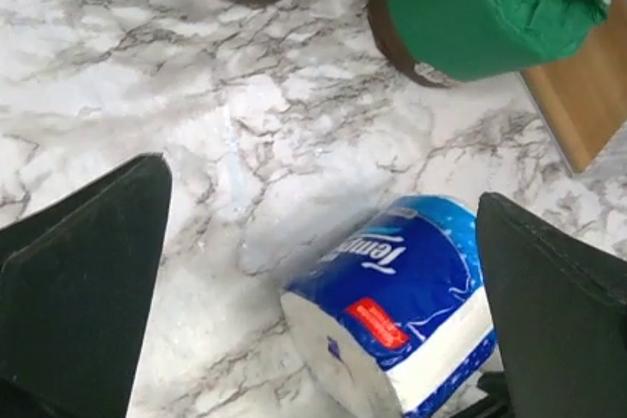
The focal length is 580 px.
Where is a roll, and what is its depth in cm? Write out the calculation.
Pixel: (390, 326)
Endpoints: (349, 238), (461, 383)
Apparent size = sqrt((461 - 349)^2 + (383 - 238)^2) = 183 px
True size: about 9.8 cm
Depth = focal length * true size / apparent size = 580 * 9.8 / 183 = 31.1 cm
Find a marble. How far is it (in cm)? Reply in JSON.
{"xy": [40, 53], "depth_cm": 32.1}
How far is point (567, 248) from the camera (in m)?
0.103
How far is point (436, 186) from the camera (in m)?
0.454
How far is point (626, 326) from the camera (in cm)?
7.4
